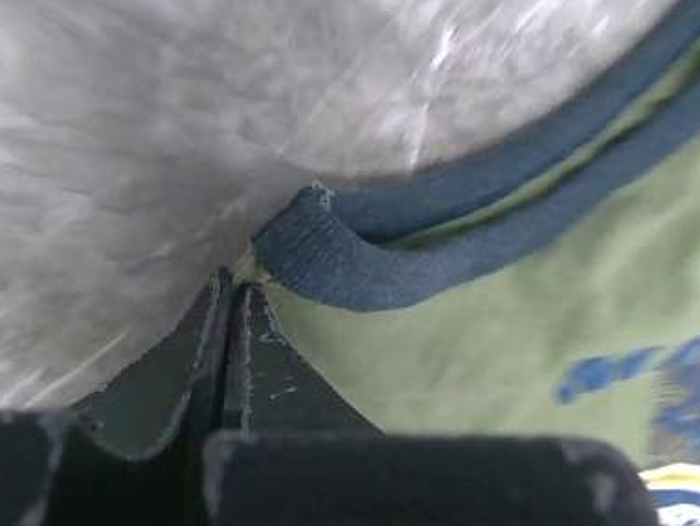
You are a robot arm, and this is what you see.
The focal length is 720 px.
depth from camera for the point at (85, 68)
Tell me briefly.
From the lens, the point at (85, 68) is about 14.6 centimetres away.
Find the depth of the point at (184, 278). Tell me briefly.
In this image, the depth of the point at (184, 278) is roughly 17.4 centimetres.
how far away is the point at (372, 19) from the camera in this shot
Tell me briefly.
In this image, the depth of the point at (372, 19) is roughly 17.0 centimetres.
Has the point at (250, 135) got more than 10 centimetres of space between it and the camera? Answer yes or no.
yes
